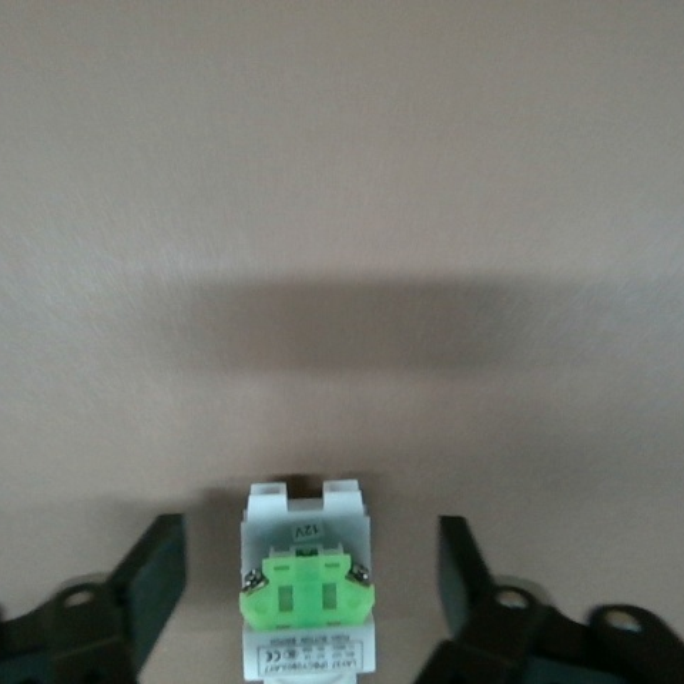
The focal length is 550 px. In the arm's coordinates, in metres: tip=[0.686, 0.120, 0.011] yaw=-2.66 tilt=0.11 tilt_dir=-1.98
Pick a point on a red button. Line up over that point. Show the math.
Red button: at (308, 590)
Going straight down, the gripper lands at: (310, 556)
Gap right in the image ≈ -0.001 m
Gap up in the image ≈ -0.005 m
Image right, in the arm's axes = (cos(yaw), sin(yaw)) = (cos(-2.66), sin(-2.66)) = (-0.886, -0.463)
Image up, in the arm's axes = (-sin(yaw), cos(yaw)) = (0.463, -0.886)
Move = gap right × image right + gap up × image up = -0.001 × (-0.886, -0.463) + (-0.005) × (0.463, -0.886) = (-0.001, 0.005) m
Target = tip + move = (0.686, 0.120) + (-0.001, 0.005) = (0.685, 0.125) m
Length of the move = √((-0.001)² + 0.005²) = 0.005 m
Lined up to begin with (within 0.02 m)? 0.005 < 0.02, so yes
